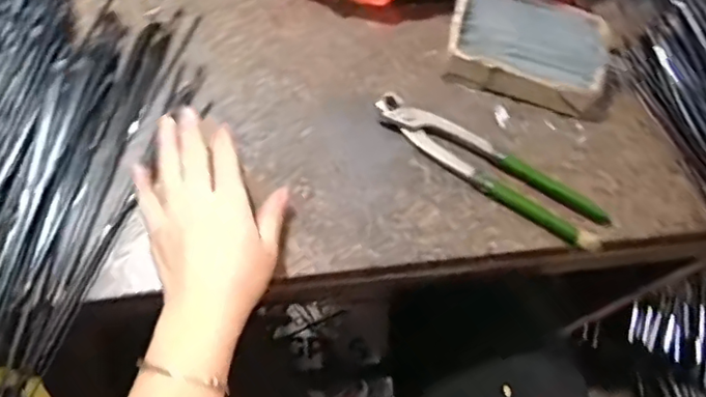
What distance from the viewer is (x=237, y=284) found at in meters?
0.388

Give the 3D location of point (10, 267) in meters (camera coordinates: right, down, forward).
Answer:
(-0.241, 0.049, 0.428)

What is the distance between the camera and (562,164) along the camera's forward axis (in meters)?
0.528

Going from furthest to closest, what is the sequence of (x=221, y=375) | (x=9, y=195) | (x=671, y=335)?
(x=671, y=335), (x=9, y=195), (x=221, y=375)

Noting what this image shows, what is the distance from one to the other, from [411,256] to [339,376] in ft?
2.578

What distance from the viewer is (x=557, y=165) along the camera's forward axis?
52.6 centimetres

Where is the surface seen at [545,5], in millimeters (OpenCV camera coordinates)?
(168, -169, 542)

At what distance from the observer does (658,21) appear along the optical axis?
0.557 metres

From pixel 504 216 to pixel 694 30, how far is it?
0.233 m

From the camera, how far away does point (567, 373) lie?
638mm

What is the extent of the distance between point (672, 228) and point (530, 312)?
0.897 feet

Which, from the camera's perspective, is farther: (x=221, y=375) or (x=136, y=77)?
(x=136, y=77)

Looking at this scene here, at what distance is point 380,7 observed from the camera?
0.549 meters

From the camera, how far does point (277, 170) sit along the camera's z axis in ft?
1.597

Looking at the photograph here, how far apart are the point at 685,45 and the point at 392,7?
0.837 feet

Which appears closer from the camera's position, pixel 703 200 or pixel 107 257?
pixel 107 257

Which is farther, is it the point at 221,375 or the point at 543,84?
the point at 543,84

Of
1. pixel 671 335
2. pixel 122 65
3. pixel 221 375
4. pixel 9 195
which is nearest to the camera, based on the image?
pixel 221 375

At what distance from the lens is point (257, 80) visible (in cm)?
51.4

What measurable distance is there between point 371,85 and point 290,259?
170mm

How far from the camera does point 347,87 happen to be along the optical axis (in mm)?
524

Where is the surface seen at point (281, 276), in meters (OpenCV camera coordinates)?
(-0.053, 0.057, 0.454)

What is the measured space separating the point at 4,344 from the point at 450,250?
1.052 ft
